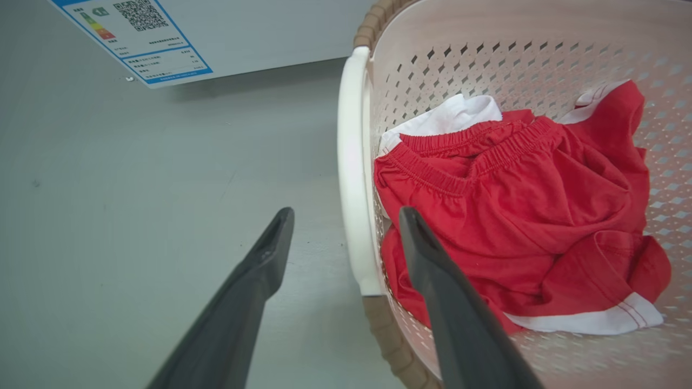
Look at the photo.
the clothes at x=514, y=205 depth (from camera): 0.19 metres
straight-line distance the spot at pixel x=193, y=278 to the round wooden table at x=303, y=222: not visible
